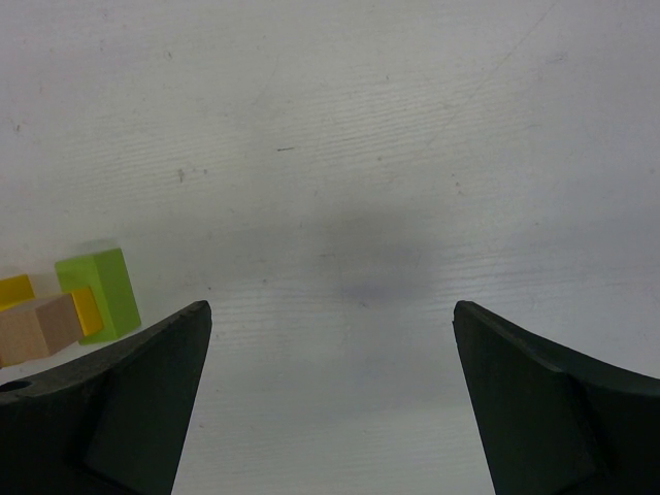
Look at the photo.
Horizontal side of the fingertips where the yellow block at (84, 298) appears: left
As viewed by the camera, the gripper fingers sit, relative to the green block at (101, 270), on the right.
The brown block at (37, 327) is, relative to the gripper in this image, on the left.
